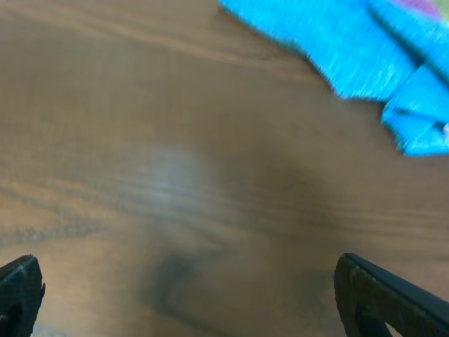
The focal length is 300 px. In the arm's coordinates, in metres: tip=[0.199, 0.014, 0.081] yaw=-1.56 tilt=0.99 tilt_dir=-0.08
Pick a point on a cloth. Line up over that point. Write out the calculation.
Cloth: pixel (390, 56)
Where the gripper would land: (161, 314)
Error right in the picture ≈ 0.196 m
Error up in the picture ≈ 0.209 m
Picture right, in the arm's axes = (cos(yaw), sin(yaw)) = (cos(-1.56), sin(-1.56)) = (0.011, -1.000)
Picture up, in the arm's axes = (-sin(yaw), cos(yaw)) = (1.000, 0.011)
Move = error right · picture right + error up · picture up = 0.196 · (0.011, -1.000) + 0.209 · (1.000, 0.011) = (0.211, -0.194) m
Target = tip + move = (0.199, 0.014) + (0.211, -0.194) = (0.410, -0.180) m
Length of the move = √(0.211² + (-0.194)²) = 0.287 m
Lined up already (within 0.02 m)? 0.287 ≥ 0.02, so no
